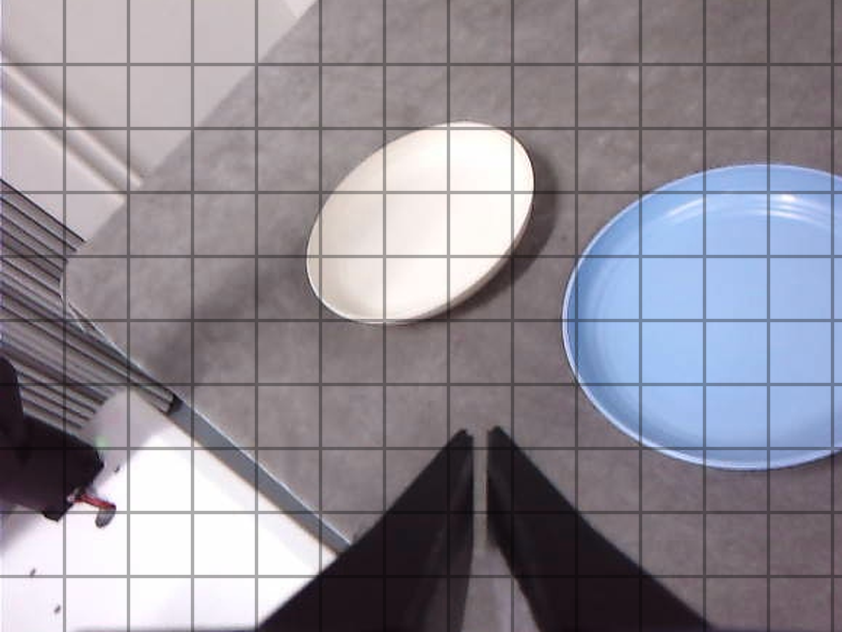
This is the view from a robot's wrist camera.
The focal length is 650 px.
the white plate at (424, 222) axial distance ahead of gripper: 423 mm.
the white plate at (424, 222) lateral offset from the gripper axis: Left: 44 mm.
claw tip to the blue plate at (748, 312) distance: 306 mm.
